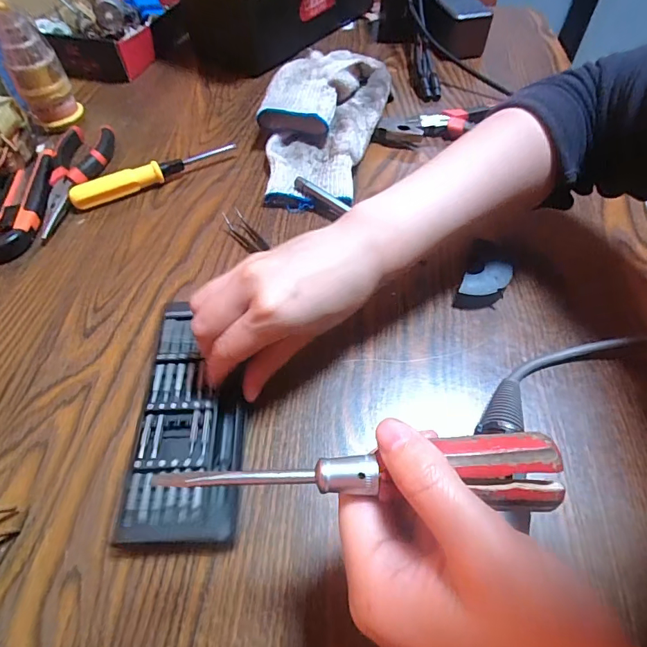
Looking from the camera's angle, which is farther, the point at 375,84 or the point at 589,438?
the point at 375,84

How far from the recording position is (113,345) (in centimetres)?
29.9

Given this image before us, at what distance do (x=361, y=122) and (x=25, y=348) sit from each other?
354mm

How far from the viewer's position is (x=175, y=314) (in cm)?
29.6

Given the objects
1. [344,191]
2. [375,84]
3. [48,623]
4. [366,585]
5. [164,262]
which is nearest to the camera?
[366,585]

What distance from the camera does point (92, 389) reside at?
279mm

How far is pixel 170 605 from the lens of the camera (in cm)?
20.9

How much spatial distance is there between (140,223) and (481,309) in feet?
0.988

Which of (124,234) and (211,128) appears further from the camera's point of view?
(211,128)

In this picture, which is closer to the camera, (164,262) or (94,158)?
(164,262)

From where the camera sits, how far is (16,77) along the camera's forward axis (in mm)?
416

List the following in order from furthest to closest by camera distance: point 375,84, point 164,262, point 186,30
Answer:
1. point 186,30
2. point 375,84
3. point 164,262

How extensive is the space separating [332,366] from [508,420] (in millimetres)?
117

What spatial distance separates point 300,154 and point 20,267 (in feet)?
0.875

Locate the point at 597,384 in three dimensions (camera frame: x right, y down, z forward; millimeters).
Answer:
(182, 40, 279)

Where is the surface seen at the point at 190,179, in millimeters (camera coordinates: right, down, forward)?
(-132, -143, 416)

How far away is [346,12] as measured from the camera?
63.1 cm

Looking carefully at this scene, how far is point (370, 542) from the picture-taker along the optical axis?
0.140 metres

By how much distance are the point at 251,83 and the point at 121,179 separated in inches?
9.19

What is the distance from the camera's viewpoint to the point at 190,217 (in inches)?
14.98

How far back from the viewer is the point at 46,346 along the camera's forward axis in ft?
0.980

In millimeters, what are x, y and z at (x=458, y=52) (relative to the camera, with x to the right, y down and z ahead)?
(175, -352, 548)

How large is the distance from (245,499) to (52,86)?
0.456 meters
